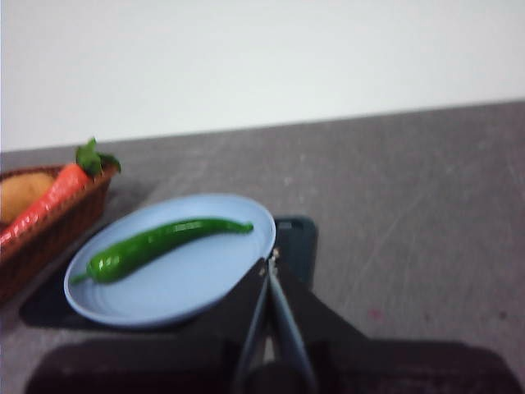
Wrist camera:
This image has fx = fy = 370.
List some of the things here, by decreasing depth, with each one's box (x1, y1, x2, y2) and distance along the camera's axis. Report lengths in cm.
1. brown potato: [0, 172, 54, 223], 47.2 cm
2. red carrot: [0, 139, 120, 247], 47.2 cm
3. brown wicker basket: [0, 165, 116, 305], 36.8 cm
4. green chili pepper: [71, 218, 253, 284], 35.1 cm
5. black tray: [20, 216, 317, 332], 35.0 cm
6. light blue plate: [64, 195, 276, 328], 34.4 cm

